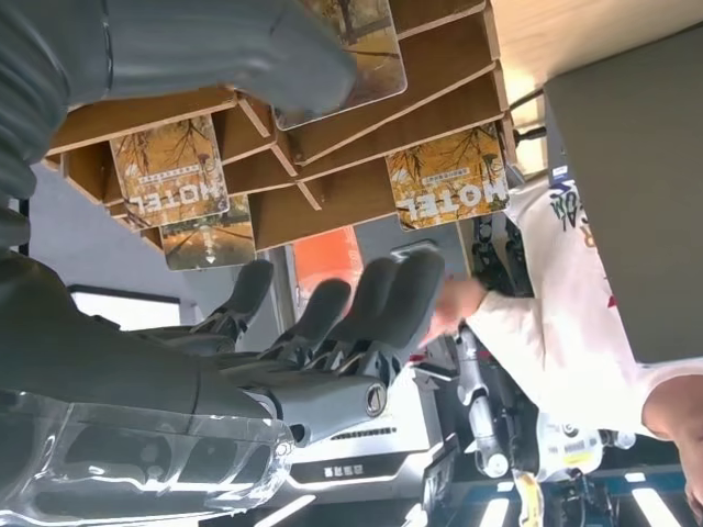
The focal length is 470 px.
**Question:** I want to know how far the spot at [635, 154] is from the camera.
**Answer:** Approximately 0.334 m.

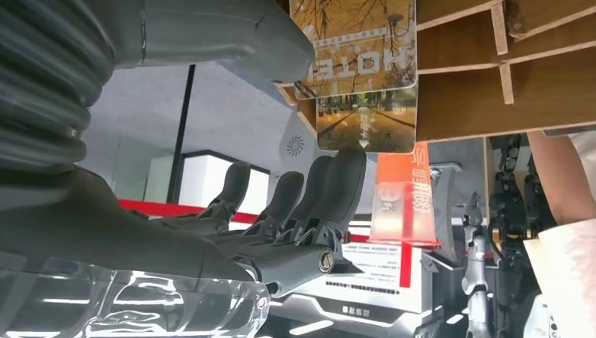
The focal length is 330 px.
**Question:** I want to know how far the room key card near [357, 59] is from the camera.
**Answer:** Approximately 0.135 m.

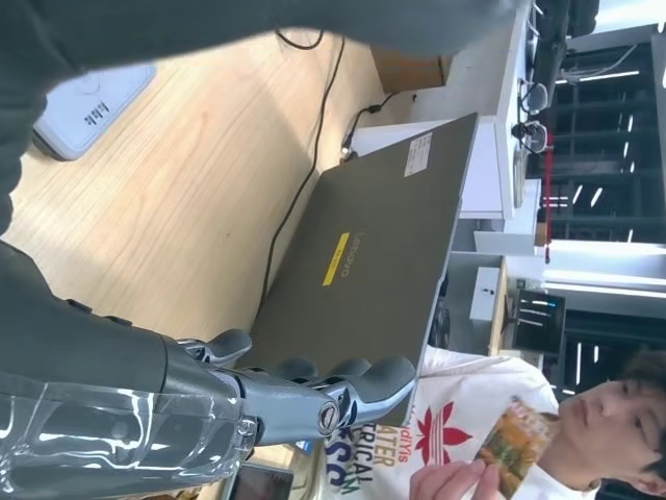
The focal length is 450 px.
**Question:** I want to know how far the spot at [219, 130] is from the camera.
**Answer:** Approximately 0.490 m.

